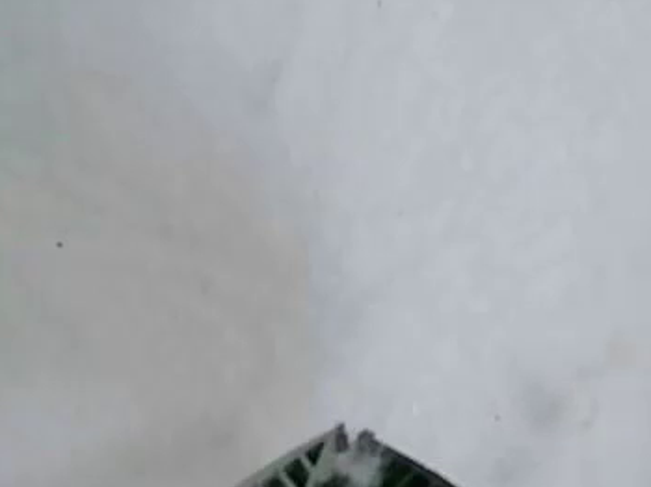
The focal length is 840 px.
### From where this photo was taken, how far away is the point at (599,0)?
146 mm

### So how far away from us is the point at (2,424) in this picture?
146 mm

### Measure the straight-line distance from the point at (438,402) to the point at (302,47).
65 mm

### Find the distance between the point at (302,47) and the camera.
147 mm

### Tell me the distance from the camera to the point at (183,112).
147 mm

